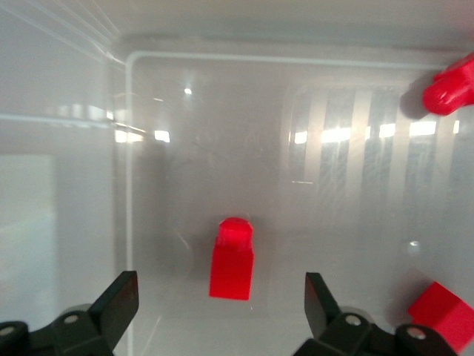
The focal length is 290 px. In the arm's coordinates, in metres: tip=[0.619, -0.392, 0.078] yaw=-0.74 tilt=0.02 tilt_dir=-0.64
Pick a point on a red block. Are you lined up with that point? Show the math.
Red block: pixel (232, 255)
Where the gripper would land: (224, 260)
Gap right in the picture ~ 0.006 m
Gap up in the picture ~ 0.004 m
Picture right, in the arm's axes = (cos(yaw), sin(yaw)) = (cos(-0.74), sin(-0.74)) = (0.738, -0.674)
Picture up, in the arm's axes = (-sin(yaw), cos(yaw)) = (0.674, 0.738)
Move = gap right * picture right + gap up * picture up = 0.006 * (0.738, -0.674) + 0.004 * (0.674, 0.738) = (0.007, -0.001) m
Target = tip + move = (0.619, -0.392) + (0.007, -0.001) = (0.626, -0.393) m
Distance to move = sqrt(0.007**2 + (-0.001)**2) = 0.007 m
Lined up (within 0.02 m)? 0.007 < 0.02, so yes
